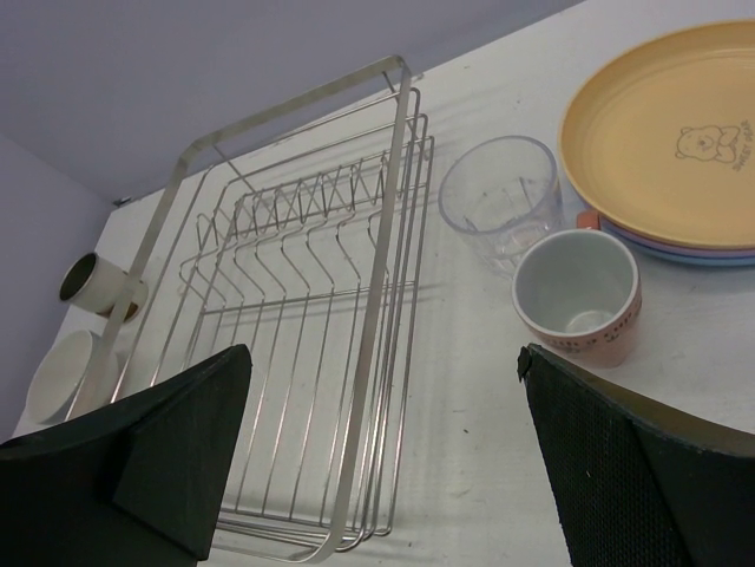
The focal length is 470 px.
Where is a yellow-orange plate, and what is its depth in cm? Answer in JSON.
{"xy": [643, 142], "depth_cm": 34.4}
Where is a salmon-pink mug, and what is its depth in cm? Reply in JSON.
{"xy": [578, 297], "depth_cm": 31.2}
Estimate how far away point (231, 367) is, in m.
0.136
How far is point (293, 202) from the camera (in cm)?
57.6
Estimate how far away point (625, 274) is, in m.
0.260
